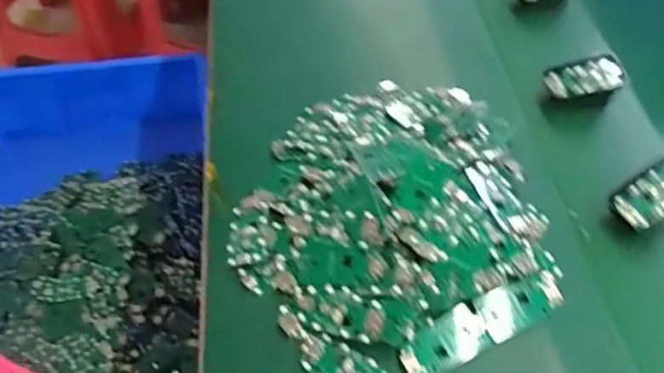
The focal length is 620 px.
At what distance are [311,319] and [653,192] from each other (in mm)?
297

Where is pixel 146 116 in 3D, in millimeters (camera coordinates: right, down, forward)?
(-337, -128, 1127)

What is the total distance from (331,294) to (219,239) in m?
0.113

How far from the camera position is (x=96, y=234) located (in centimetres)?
89.8

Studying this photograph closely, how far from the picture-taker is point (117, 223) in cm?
90.7

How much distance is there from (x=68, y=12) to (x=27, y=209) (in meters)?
1.156

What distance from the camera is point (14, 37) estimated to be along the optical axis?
1.609 meters

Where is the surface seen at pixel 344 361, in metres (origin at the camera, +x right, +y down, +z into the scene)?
(0.009, 0.121, 0.428)

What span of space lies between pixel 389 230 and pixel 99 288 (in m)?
0.533

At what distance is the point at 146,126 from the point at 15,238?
1.133 feet

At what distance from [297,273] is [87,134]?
2.684ft

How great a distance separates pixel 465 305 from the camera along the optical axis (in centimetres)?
44.6

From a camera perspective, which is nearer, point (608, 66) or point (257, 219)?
point (257, 219)

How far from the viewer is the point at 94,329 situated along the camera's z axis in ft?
2.693

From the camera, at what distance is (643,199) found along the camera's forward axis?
506mm

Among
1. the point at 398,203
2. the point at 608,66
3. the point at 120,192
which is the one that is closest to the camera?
the point at 398,203

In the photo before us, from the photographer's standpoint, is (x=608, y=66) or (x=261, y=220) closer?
(x=261, y=220)

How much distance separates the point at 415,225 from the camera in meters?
0.472

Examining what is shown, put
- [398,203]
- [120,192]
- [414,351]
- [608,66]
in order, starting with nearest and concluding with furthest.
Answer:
1. [414,351]
2. [398,203]
3. [608,66]
4. [120,192]

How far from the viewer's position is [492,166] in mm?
513

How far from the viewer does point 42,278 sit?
84.3cm

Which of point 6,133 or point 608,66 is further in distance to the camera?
point 6,133

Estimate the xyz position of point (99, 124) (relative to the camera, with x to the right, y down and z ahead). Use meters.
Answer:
(-0.423, -0.112, 1.125)
